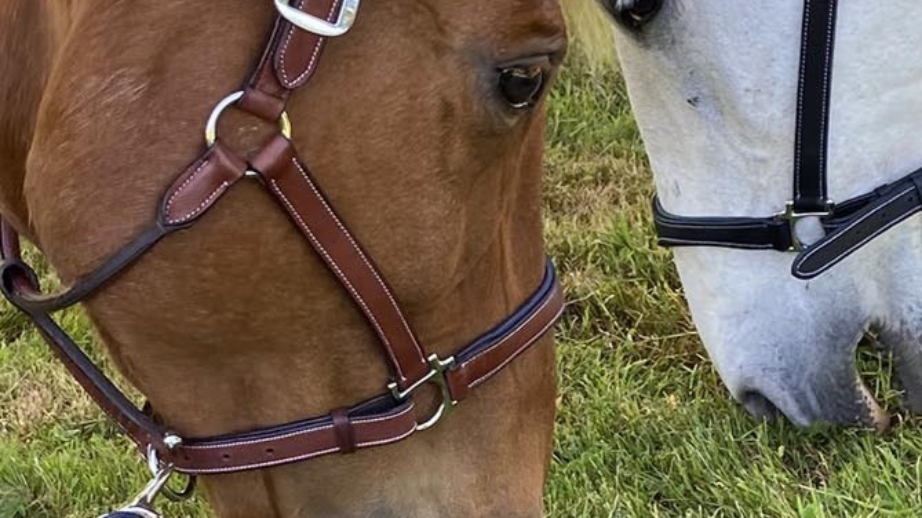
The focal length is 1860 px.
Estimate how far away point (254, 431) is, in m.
1.04
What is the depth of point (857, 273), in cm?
132.3
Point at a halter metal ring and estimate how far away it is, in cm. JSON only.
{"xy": [230, 102], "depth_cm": 94.9}
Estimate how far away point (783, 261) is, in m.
1.32
